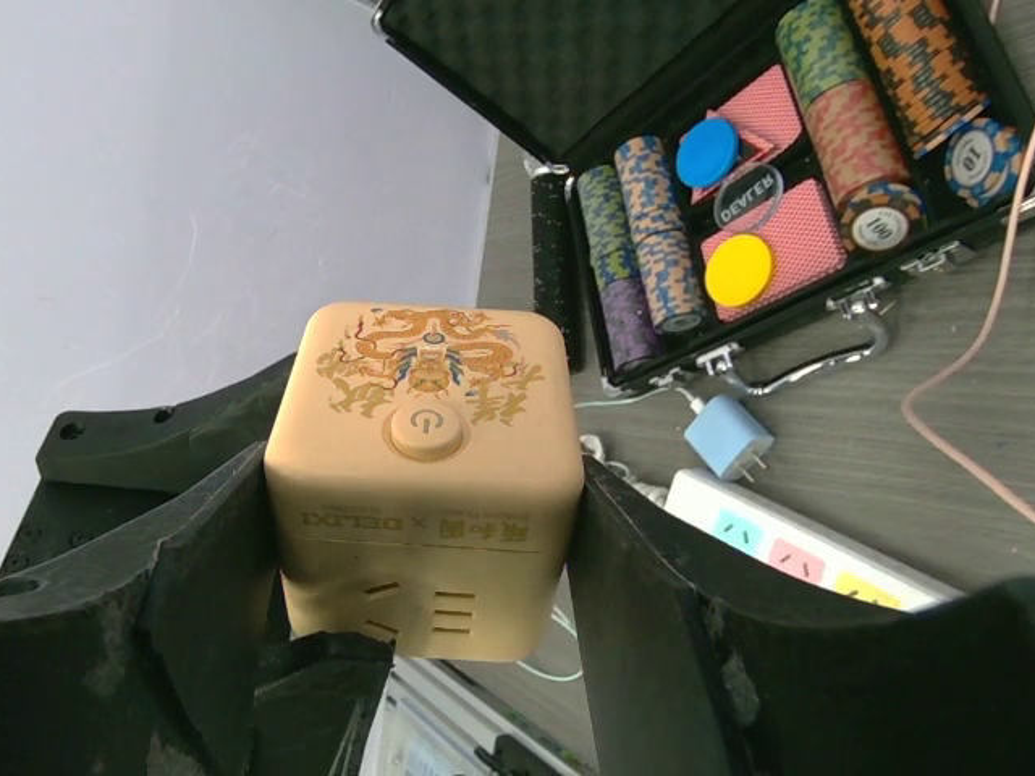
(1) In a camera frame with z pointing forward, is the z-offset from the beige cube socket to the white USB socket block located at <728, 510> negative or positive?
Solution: Positive.
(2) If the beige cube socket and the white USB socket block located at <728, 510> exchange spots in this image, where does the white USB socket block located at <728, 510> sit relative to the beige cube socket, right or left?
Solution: Left.
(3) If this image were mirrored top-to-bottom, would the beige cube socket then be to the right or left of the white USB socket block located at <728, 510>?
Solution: Left.
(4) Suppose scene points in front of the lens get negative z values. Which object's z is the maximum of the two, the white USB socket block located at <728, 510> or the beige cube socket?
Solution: The beige cube socket.
